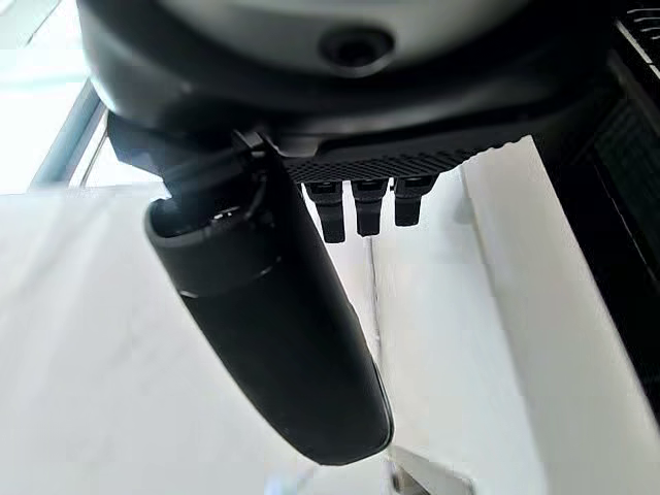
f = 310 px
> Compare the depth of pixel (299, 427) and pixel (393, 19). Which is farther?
Pixel (299, 427).
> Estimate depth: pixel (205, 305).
Roughly 6.0 centimeters.
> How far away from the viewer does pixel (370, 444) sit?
Roughly 8.7 centimeters.
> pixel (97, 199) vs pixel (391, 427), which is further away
Pixel (97, 199).
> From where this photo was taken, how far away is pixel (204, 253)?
Roughly 5.5 centimeters.
